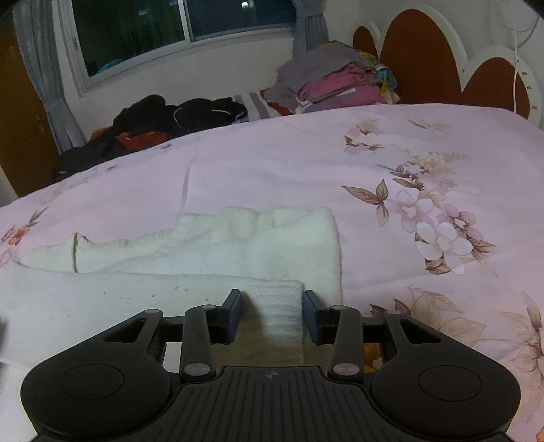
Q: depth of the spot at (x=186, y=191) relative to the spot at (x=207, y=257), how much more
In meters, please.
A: 0.077 meters
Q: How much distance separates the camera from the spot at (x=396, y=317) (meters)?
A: 0.083 meters
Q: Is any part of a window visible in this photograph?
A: Yes, in the background.
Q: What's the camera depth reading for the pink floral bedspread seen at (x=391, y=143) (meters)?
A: 0.309 meters
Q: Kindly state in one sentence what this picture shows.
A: The picture shows black gripper fingers over a pale garment laid out on a bed with a floral sheet.
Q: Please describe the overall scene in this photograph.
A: A pale, cream-coloured garment lies on a bed covered with a pink floral sheet, with the black fingers of a gripper positioned over it. Behind it are some dark clothing and a pile of folded fabrics near a brown and white headboard. Grey curtains hang on either side of a window in the background.
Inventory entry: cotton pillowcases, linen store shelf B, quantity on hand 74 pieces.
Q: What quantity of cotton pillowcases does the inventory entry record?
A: 74 pieces
